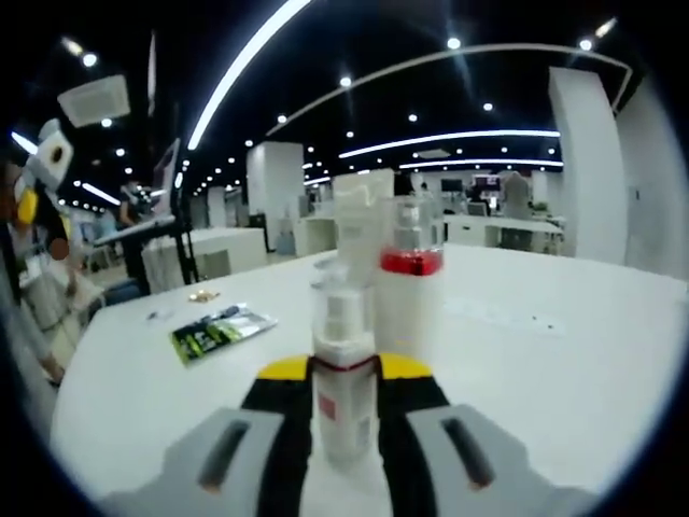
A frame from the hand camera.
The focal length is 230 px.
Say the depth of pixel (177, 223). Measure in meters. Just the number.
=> 0.548
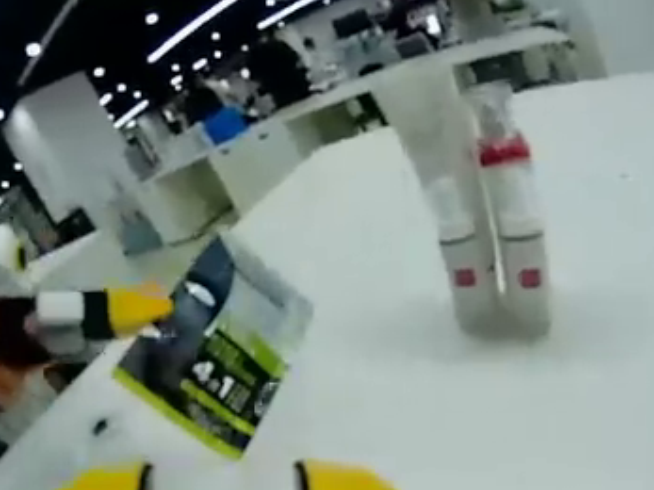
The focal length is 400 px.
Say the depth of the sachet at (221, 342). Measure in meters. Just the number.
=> 0.271
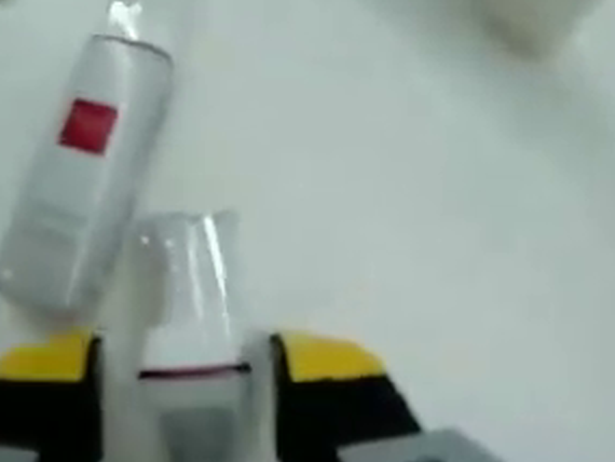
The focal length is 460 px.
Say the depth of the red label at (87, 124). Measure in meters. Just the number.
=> 0.108
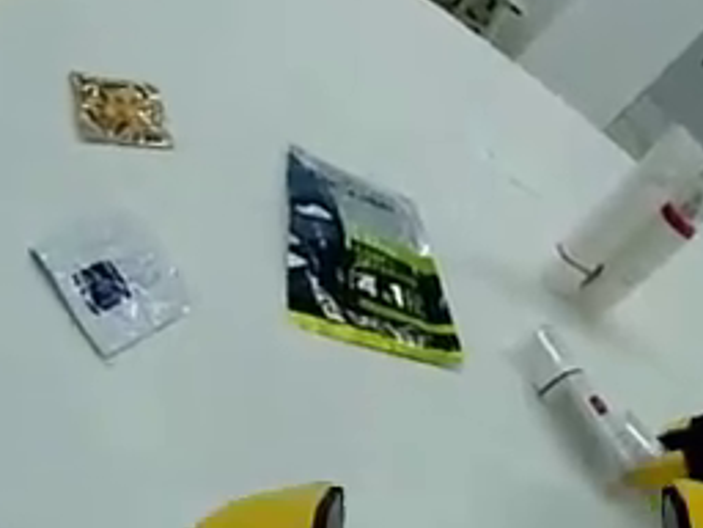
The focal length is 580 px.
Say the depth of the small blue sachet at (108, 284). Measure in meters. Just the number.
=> 0.244
